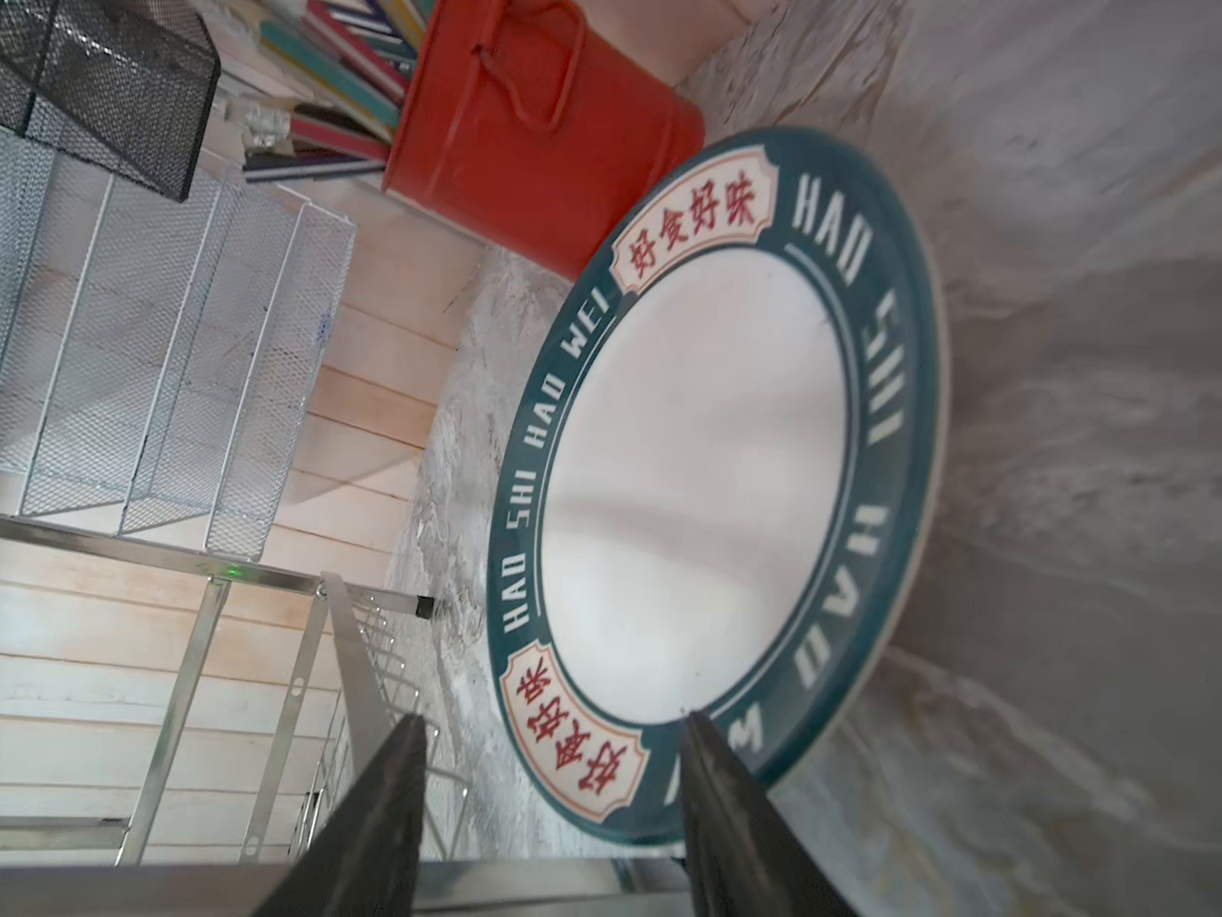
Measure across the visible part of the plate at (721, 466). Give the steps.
Real span ≈ 16.6 cm
Edges: (608, 839), (825, 136)
Span in the image = √((825 - 608)² + (839 - 136)²) = 736 px
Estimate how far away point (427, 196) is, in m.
0.21
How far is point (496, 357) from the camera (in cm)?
42.0
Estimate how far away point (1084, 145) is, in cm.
9.5
